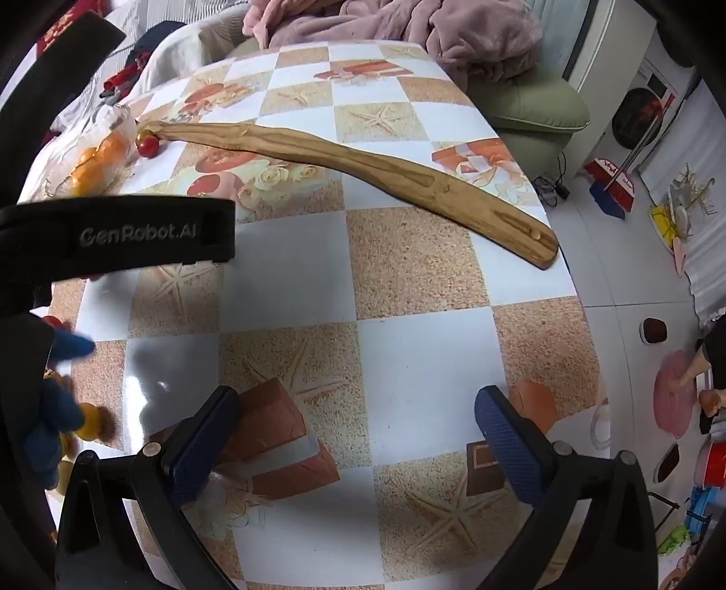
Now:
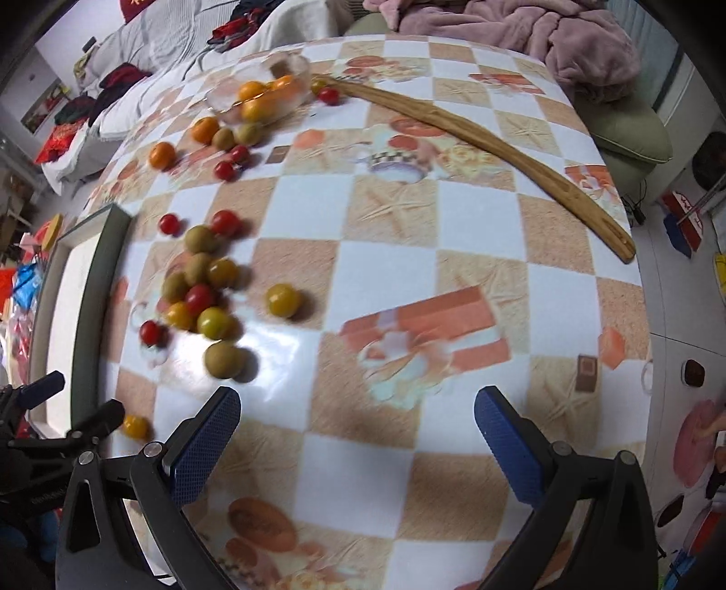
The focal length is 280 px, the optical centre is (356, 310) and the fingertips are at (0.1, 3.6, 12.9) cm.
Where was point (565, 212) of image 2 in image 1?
[430, 217]
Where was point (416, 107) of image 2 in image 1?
[225, 134]
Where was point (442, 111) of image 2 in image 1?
[256, 128]
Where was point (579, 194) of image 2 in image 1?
[451, 184]
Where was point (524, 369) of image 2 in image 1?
[368, 487]
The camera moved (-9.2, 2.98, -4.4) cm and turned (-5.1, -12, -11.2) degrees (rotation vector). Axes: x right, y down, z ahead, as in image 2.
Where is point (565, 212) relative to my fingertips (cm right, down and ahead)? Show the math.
Match in image 1: (430, 217)
Lens distortion: too large to triangulate
Depth ≈ 17.1 cm
Right of the camera ≈ 17.1 cm
Down from the camera ≈ -8.0 cm
From the fingertips = (right, down, depth) - fingertips = (17.1, -8.0, 17.1) - (0.1, 3.6, 12.9) = (17.0, -11.6, 4.2) cm
Would the fingertips close on that exact spot? no
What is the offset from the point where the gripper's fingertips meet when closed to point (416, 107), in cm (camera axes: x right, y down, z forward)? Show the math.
Match in image 1: (225, 134)
Lens distortion: too large to triangulate
Depth ≈ 21.0 cm
Right of the camera ≈ 5.7 cm
Down from the camera ≈ -19.2 cm
From the fingertips = (right, down, depth) - fingertips = (5.7, -19.2, 21.0) - (0.1, 3.6, 12.9) = (5.6, -22.8, 8.1) cm
Would the fingertips close on that exact spot? no
